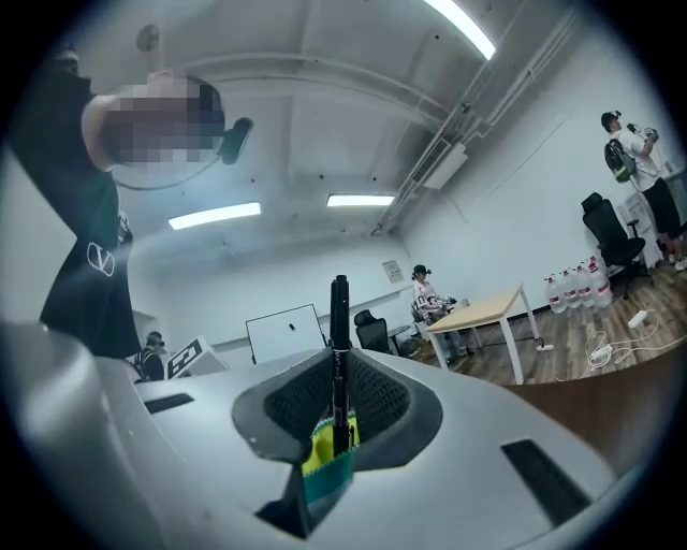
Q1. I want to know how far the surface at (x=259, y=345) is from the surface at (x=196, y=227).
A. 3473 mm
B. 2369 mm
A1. B

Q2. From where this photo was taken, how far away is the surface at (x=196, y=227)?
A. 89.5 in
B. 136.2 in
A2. A

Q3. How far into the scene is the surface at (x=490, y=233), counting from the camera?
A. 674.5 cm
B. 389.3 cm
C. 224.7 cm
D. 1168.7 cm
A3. C

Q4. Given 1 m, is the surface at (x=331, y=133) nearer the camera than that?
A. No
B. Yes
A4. A

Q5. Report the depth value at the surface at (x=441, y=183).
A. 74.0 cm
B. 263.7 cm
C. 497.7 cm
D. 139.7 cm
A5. B

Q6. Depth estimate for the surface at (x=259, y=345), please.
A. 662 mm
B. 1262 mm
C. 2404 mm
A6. C

